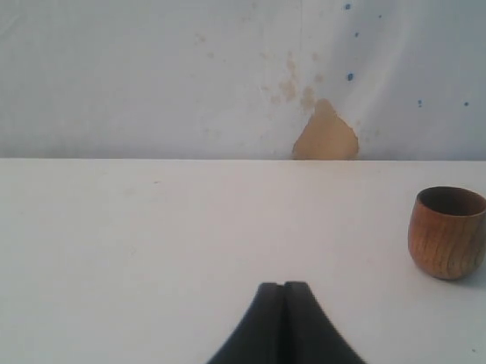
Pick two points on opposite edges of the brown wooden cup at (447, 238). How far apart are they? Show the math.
Physical size ~ 8.2 cm
Edge pixels: (446, 280), (450, 187)
Size in pixels = sqrt((450 - 446)**2 + (280 - 187)**2) = 93 px
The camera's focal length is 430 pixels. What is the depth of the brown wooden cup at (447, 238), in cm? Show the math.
Distance = focal length * physical size / size in pixels = 430 * 8.2 / 93 = 37.9 cm
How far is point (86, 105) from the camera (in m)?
0.665
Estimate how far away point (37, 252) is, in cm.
44.2
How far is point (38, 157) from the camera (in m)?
0.719
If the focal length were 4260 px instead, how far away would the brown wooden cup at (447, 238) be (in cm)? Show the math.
Distance = focal length * physical size / size in pixels = 4260 * 8.2 / 93 = 375.6 cm
